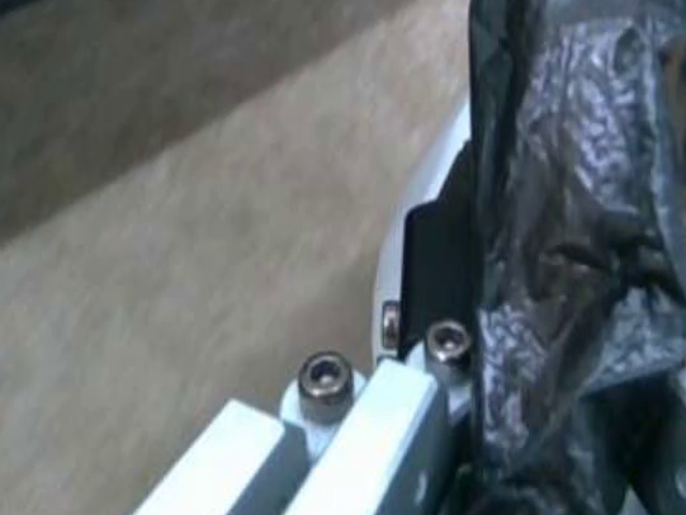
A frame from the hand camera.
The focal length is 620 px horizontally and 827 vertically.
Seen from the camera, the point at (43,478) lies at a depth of 40.4 cm.
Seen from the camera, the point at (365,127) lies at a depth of 49.2 cm.
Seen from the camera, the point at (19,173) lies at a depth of 44.4 cm.
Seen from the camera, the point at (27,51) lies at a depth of 46.4 cm.
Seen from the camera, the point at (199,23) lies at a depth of 49.0 cm.
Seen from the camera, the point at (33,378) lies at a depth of 41.6 cm.
